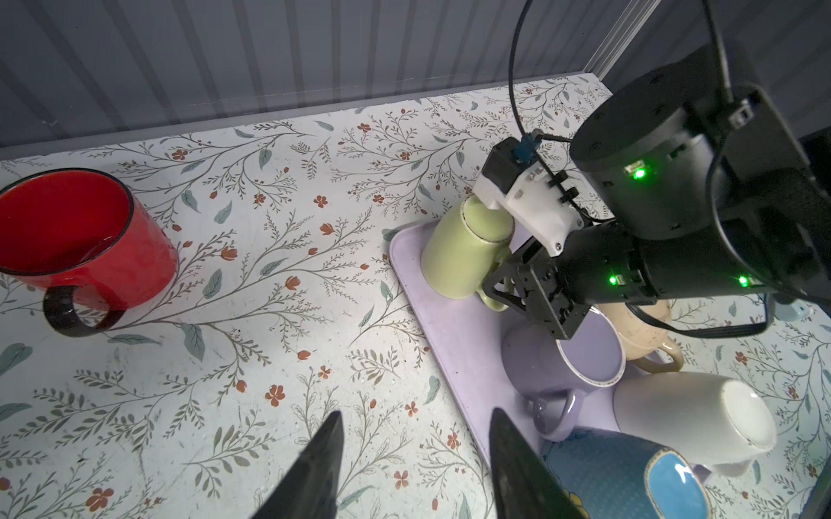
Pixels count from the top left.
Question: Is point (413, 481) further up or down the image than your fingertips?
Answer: Down

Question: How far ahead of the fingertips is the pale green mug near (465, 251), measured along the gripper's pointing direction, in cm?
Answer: Around 19.2 cm

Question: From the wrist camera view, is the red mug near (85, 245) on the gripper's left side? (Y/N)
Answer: Y

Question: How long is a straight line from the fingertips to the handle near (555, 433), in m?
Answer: Around 0.231 m

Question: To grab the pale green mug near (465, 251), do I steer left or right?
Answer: Right

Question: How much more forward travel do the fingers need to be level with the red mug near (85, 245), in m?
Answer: Around 0.193 m

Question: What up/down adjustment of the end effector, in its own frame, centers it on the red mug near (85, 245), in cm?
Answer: Down: 2.4 cm

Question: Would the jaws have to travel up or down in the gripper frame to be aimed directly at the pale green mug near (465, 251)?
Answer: Down

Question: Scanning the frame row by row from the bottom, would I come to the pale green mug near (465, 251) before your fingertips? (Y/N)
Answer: N

